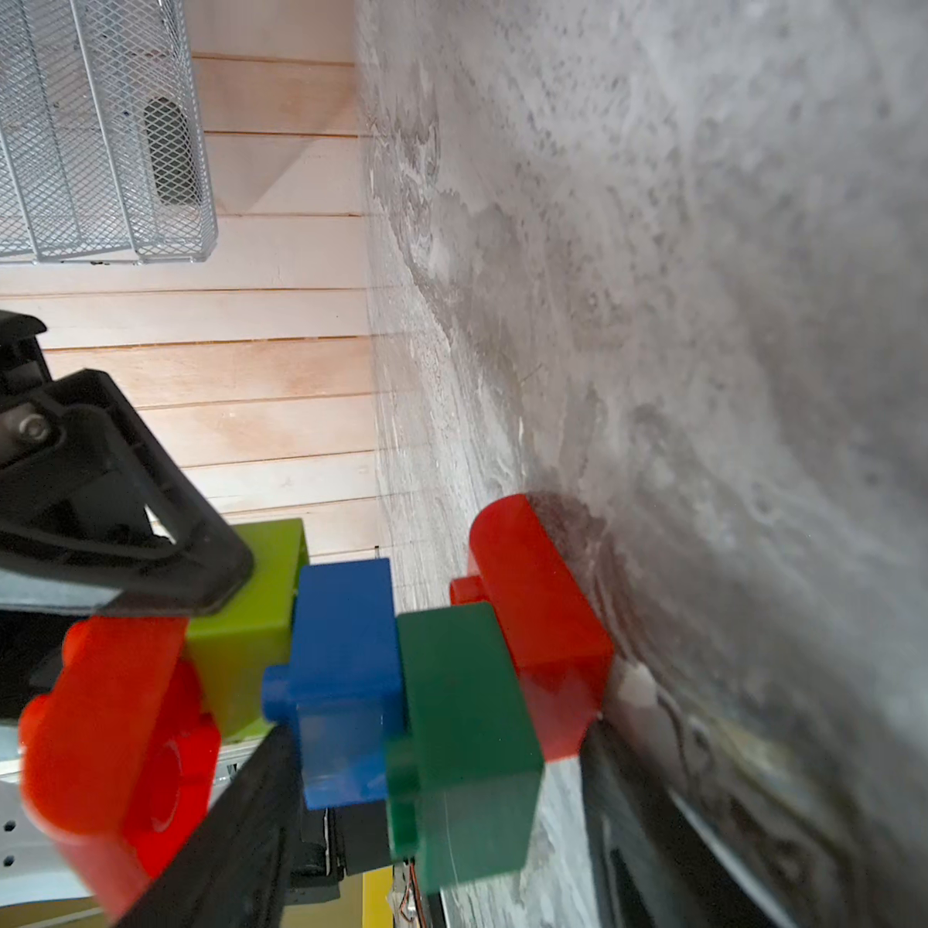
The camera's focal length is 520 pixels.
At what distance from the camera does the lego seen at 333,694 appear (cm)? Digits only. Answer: 8.4
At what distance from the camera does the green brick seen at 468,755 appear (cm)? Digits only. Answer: 7.8
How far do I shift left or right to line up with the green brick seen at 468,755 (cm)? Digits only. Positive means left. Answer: -0.3
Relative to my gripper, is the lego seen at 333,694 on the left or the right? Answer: left
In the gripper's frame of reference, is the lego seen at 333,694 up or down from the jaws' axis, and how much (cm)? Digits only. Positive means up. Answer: 1.9
